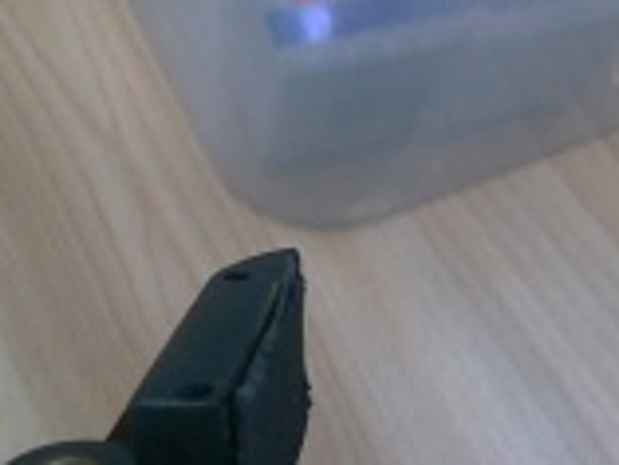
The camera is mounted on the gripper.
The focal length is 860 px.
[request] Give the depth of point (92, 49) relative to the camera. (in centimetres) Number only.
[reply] 21.0
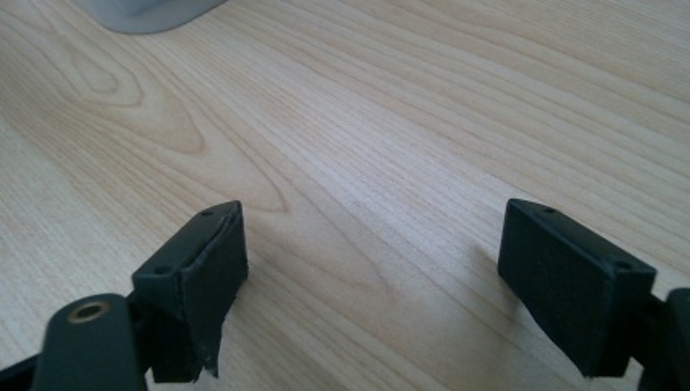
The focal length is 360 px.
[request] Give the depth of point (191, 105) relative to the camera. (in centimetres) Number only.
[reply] 13.5
